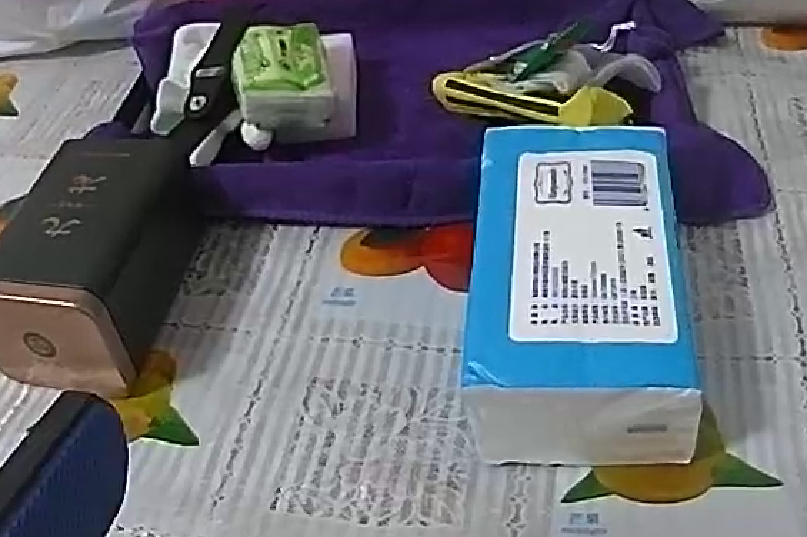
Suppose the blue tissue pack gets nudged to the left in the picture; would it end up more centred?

Yes

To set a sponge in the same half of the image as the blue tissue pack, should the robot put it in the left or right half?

Right

